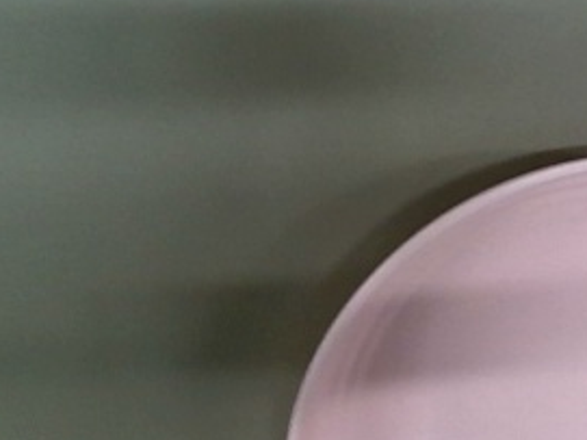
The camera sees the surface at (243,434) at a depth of 27.7 centimetres.
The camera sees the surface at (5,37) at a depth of 23.4 centimetres.
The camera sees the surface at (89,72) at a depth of 23.7 centimetres.
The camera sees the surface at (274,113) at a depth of 24.1 centimetres.
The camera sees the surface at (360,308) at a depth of 23.4 centimetres.
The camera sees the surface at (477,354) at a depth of 26.2 centimetres.
